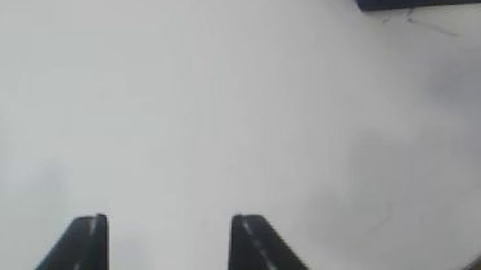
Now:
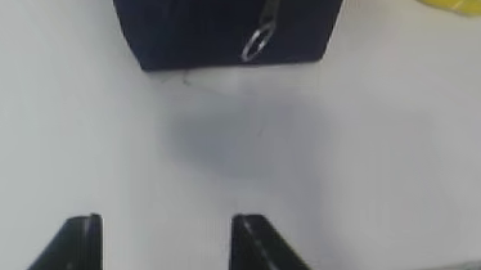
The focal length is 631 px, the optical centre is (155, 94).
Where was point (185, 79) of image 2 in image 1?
[410, 17]
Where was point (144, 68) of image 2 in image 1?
[363, 9]
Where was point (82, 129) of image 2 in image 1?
[302, 67]
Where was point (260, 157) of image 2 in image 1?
out of view
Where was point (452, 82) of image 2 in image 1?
out of view
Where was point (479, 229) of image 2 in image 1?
out of view
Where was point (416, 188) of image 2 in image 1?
out of view
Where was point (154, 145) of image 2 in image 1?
[380, 82]
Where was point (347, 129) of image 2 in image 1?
out of view
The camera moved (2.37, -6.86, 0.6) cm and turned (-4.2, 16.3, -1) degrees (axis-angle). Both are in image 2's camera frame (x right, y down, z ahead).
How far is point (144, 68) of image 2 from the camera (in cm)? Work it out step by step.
Match in image 1: (363, 9)
Lens distortion: small
Corrected for the turn = (363, 9) rotated by (4.2, -16.3, 1) degrees = (179, -31)
Disparity in y = -31 - 68 = -99 px
Pixels from centre = -31 - 94 = -125 px
Depth = (focal length · move down - pixels from centre · move ahead) / disparity = (631 · (-6.86) - (-125) · 0.6) / (-99) = (-4328.66 - (-75)) / (-99) = -4253.66 / (-99) = 43.0 cm
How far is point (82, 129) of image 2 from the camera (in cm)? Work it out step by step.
Match in image 1: (302, 67)
Lens distortion: small
Corrected for the turn = (302, 67) rotated by (4.2, -16.3, 1) degrees = (121, 22)
Disparity in y = 22 - 129 = -107 px
Pixels from centre = 22 - 94 = -72 px
Depth = (focal length · move down - pixels from centre · move ahead) / disparity = (631 · (-6.86) - (-72) · 0.6) / (-107) = (-4328.66 - (-43.2)) / (-107) = -4285.46 / (-107) = 40.1 cm
